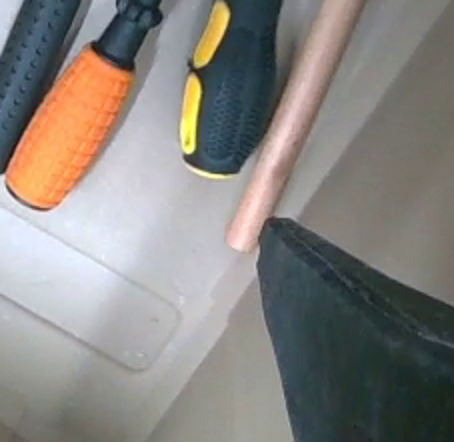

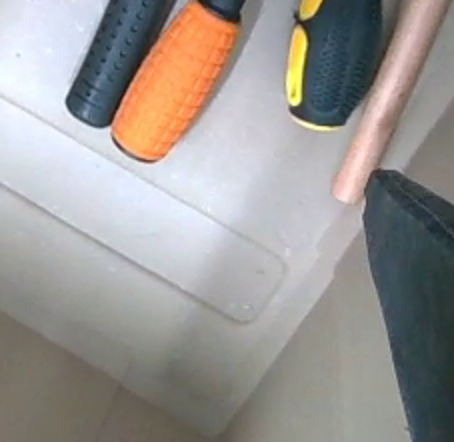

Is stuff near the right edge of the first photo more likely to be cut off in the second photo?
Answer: yes
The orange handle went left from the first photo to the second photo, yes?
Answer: no
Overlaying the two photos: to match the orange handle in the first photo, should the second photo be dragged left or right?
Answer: left
